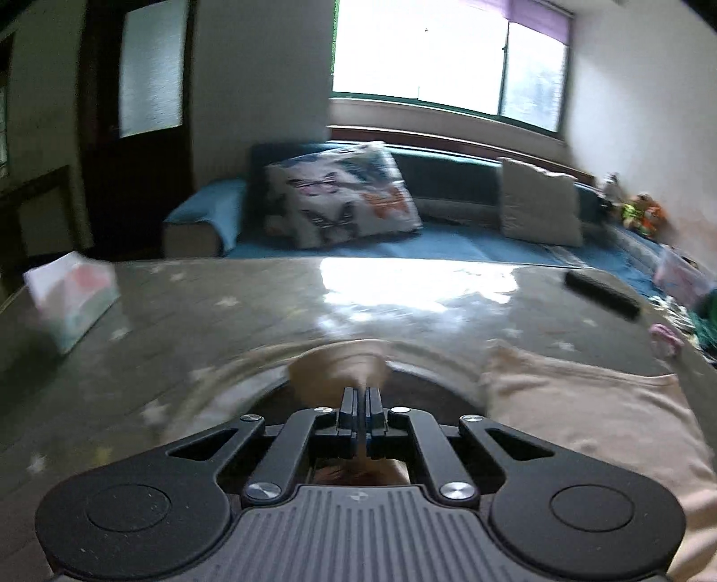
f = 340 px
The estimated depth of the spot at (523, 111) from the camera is 7 ft.
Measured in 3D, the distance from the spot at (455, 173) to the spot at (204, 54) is 5 ft.
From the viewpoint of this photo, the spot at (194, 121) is 5 ft away.
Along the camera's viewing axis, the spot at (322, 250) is 4 ft out.
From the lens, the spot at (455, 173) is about 6 ft away.
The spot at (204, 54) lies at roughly 4 ft from the camera.
